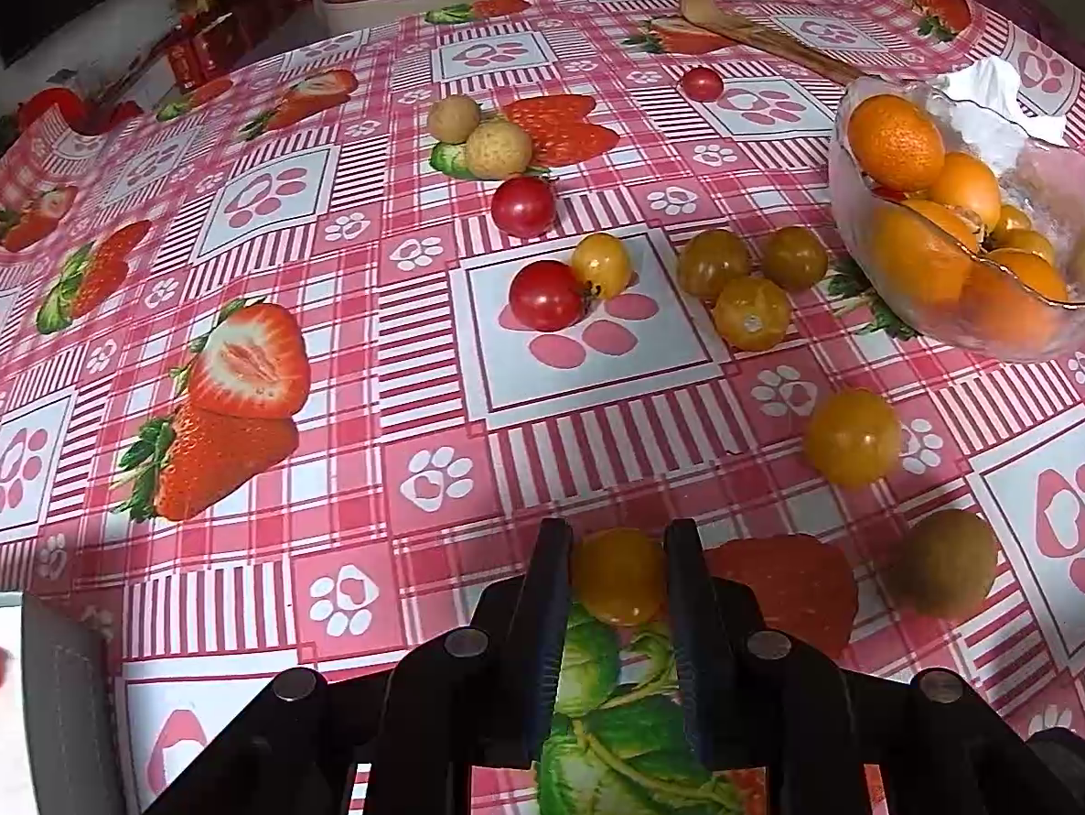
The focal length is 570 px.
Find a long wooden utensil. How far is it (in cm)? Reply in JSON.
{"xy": [709, 19], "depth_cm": 33.6}
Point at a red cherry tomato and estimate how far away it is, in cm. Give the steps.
Position in the image: (546, 297)
Opposite edges: (524, 266), (567, 326)
Apparent size = √((567 - 524)² + (326 - 266)²) = 74 px
Actual size ≈ 2.1 cm
Distance from the camera = focal length × actual size / apparent size = 570 × 2.1 / 74 = 16.2 cm
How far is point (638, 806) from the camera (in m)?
0.09
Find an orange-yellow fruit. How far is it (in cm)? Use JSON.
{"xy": [897, 144], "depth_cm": 15.6}
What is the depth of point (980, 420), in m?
0.15
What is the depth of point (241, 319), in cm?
17.4
